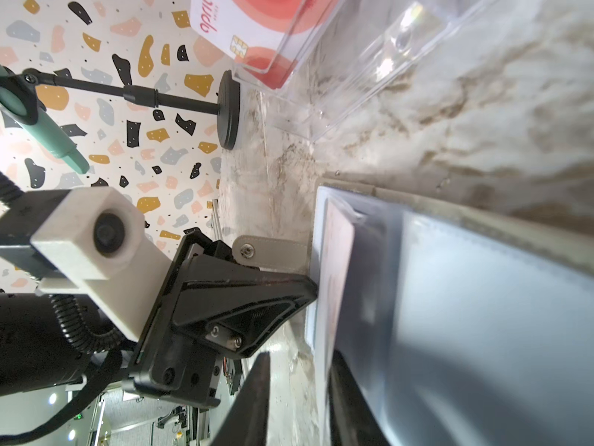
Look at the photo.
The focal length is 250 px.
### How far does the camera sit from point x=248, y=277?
5.8 inches.

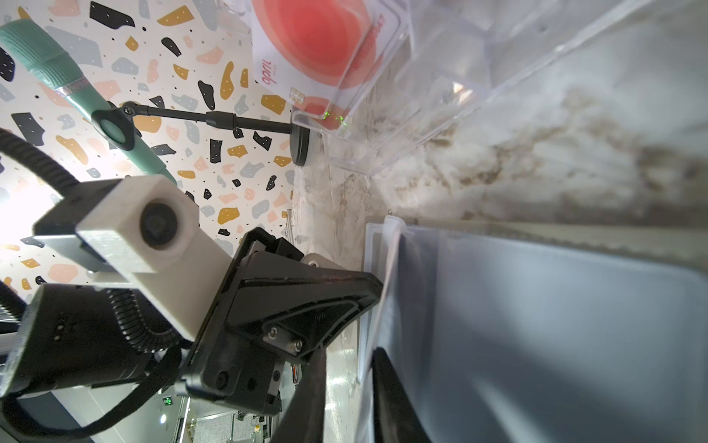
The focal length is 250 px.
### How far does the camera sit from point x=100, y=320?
5.8 inches.

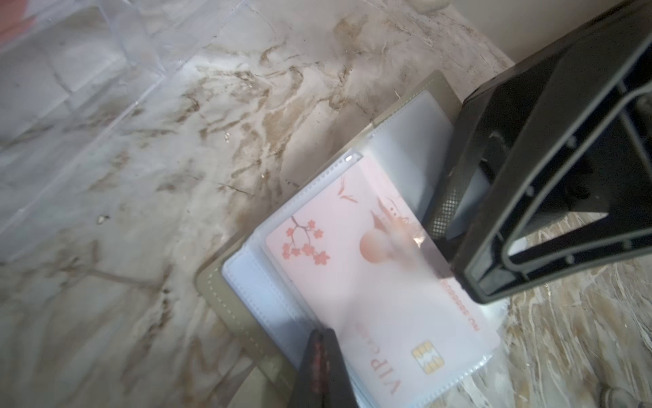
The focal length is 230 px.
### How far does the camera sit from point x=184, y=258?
3.7 inches.

